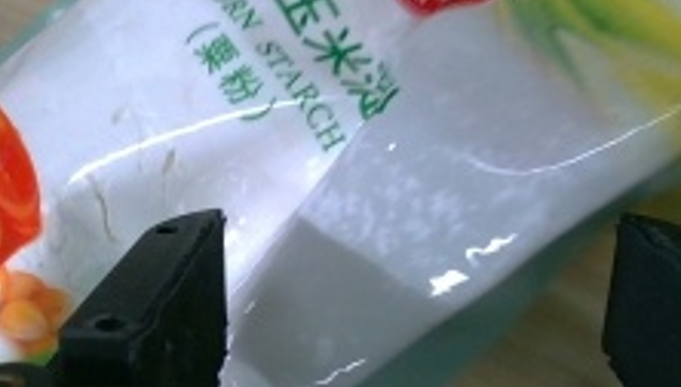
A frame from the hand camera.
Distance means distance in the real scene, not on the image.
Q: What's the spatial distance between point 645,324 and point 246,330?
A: ~5.4 centimetres
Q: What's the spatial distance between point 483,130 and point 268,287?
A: ~3.7 centimetres
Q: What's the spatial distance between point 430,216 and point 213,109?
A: ~4.8 centimetres
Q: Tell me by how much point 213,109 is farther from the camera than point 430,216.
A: ~2.8 centimetres
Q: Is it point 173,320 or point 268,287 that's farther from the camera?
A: point 268,287
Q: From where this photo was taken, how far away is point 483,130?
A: ~9.3 centimetres
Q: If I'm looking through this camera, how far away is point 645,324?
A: ~8.5 centimetres
